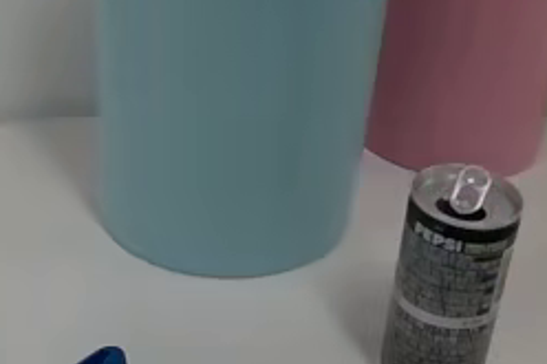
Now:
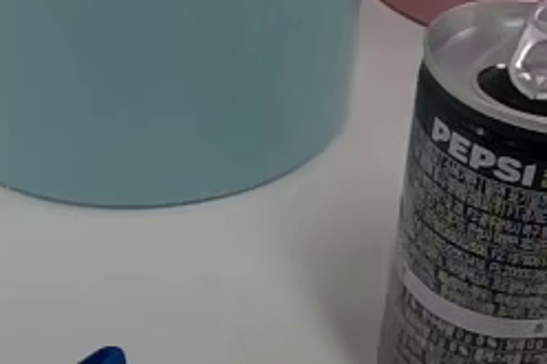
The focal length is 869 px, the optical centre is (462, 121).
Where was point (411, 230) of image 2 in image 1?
[403, 276]
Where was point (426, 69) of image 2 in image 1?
[412, 199]
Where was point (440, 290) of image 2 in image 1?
[418, 304]
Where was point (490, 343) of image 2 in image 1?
[442, 331]
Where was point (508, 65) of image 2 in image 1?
[449, 197]
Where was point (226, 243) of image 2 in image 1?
[289, 296]
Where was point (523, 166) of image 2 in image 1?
[456, 242]
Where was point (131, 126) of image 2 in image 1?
[241, 228]
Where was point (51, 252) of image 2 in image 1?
[194, 300]
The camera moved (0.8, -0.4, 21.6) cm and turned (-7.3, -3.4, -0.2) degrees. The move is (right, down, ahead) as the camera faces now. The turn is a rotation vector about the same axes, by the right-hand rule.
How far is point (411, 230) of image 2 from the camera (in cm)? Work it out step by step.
In image 1: (403, 276)
Lens distortion: small
With the camera's turn undone = (403, 276) rotated by (7.3, 3.4, 0.2) degrees = (455, 163)
Disparity in y = 163 - 230 = -67 px
Pixels from centre = 163 - 121 = 42 px
Depth = (focal length × move down - pixels from centre × move ahead) / disparity = (869 × (-0.4) - 42 × 21.6) / (-67) = (-347.6 - 907.2) / (-67) = -1254.8 / (-67) = 18.7 cm
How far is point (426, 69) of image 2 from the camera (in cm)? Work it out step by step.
In image 1: (412, 199)
Lens distortion: small
With the camera's turn undone = (412, 199) rotated by (7.3, 3.4, 0.2) degrees = (464, 88)
Disparity in x = 464 - 426 = 38 px
Pixels from centre = 464 - 462 = 2 px
Depth = (focal length × move right - pixels from centre × move ahead) / disparity = (869 × 0.8 - 2 × 21.6) / 38 = (695.2 - 43.2) / 38 = 652 / 38 = 17.2 cm
